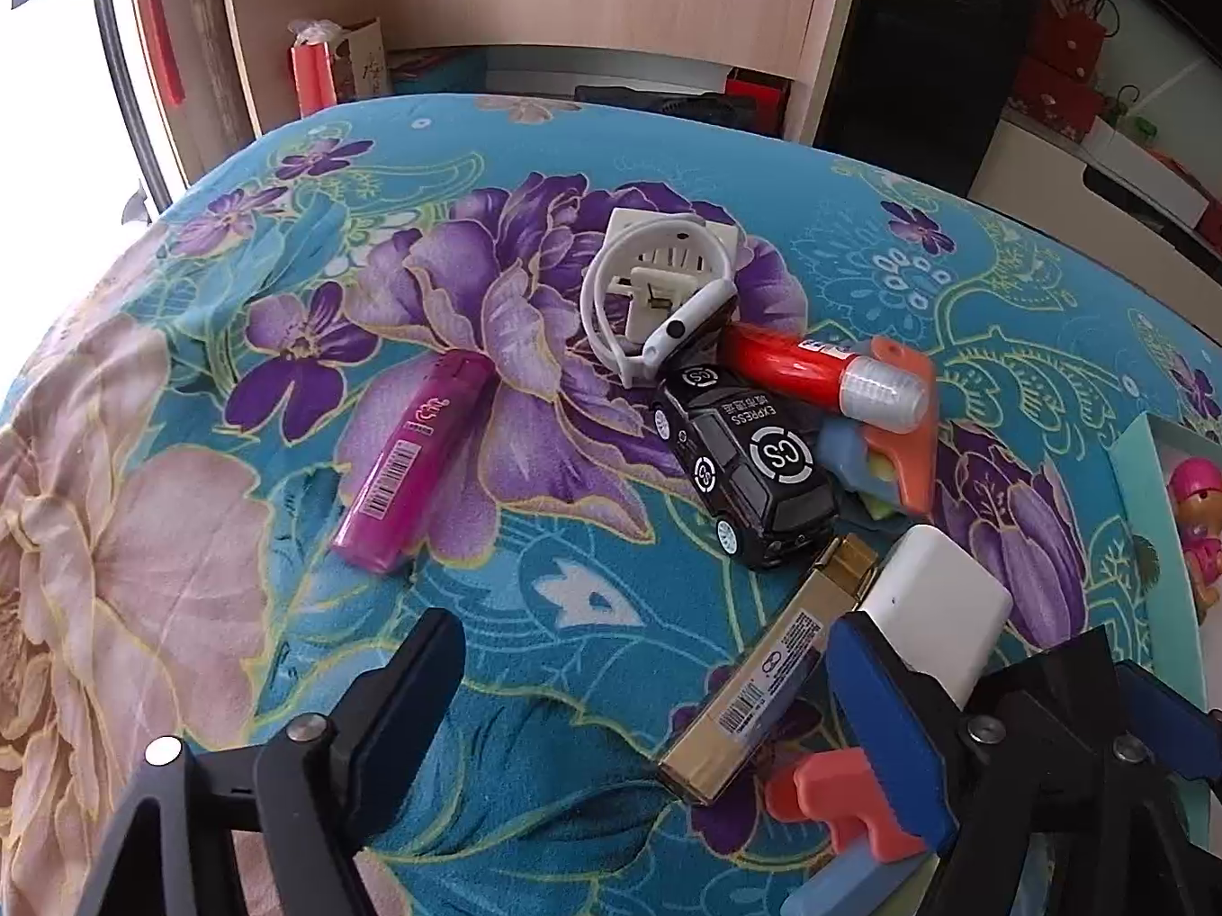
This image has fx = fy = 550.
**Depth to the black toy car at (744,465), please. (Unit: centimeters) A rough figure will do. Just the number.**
14

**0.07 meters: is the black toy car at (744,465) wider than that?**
no

